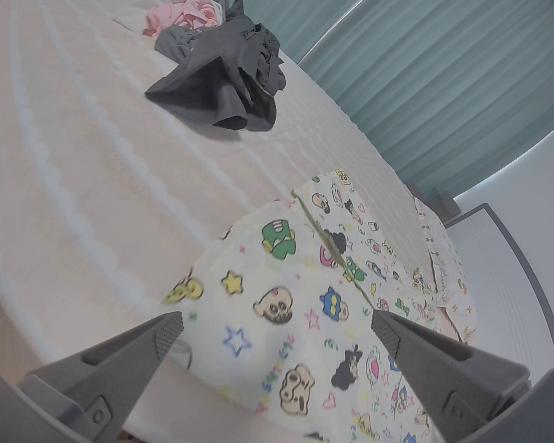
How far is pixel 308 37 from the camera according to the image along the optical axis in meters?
1.117

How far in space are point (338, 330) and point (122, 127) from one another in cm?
34.2

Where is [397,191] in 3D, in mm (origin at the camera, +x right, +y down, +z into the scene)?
(597, -148, 908)

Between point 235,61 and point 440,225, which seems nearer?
point 235,61

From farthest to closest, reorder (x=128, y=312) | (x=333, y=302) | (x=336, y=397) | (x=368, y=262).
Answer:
1. (x=368, y=262)
2. (x=333, y=302)
3. (x=336, y=397)
4. (x=128, y=312)

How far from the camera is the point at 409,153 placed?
136.6 cm

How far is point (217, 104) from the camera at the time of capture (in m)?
0.247

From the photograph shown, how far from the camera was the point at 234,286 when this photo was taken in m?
0.173

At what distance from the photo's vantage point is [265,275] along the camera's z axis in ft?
0.660

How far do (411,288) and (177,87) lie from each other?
1.999 feet

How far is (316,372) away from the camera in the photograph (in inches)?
6.98

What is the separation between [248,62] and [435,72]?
149.3cm

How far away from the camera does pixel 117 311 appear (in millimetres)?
108

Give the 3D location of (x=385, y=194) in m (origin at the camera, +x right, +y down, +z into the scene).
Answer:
(0.419, -0.103, 0.716)

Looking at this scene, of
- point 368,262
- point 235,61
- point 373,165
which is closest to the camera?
point 235,61

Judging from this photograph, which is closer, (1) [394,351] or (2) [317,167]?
(1) [394,351]

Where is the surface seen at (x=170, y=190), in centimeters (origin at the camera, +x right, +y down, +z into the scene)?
(-10.2, -2.9, 17.8)

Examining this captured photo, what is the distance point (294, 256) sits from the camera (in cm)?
23.7

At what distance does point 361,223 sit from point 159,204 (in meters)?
0.379

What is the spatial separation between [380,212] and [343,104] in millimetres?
1175

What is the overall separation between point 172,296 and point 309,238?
17.6cm

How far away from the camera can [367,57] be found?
3.526 feet

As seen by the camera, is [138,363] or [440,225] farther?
[440,225]
